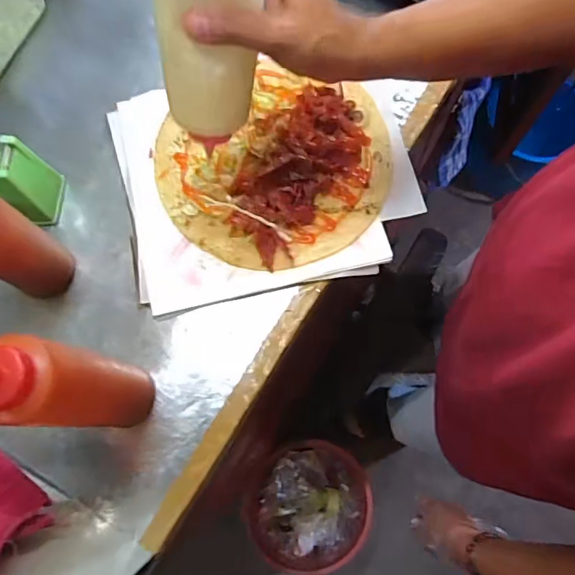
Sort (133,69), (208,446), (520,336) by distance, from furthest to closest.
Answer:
(133,69), (208,446), (520,336)

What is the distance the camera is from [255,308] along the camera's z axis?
0.51 m

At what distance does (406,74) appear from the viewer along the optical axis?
1.370ft

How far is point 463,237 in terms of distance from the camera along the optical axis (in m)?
1.63

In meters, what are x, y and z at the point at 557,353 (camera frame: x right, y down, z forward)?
(0.164, 0.040, 0.280)

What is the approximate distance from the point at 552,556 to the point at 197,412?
0.38m

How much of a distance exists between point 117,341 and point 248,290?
141mm

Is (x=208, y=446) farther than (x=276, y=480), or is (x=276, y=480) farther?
(x=276, y=480)

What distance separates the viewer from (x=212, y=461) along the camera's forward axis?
18.52 inches

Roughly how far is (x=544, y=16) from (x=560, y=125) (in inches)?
39.87

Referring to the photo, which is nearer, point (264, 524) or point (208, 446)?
point (208, 446)

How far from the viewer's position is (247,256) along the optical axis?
517 mm

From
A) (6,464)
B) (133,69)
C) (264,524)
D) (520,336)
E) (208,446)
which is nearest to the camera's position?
(520,336)

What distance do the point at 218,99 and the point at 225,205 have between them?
13.3 centimetres

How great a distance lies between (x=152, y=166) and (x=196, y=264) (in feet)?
0.43

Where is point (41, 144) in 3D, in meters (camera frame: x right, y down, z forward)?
(-0.289, -0.168, 0.605)

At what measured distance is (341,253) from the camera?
0.51 m

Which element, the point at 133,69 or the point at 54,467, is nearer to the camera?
the point at 54,467

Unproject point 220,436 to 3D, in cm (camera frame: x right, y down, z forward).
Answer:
(-6.5, 14.6, 47.6)

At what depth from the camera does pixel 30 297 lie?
52.5 cm

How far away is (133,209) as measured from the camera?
55.5cm

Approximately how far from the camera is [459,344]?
1.484 ft

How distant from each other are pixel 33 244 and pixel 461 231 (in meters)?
1.44
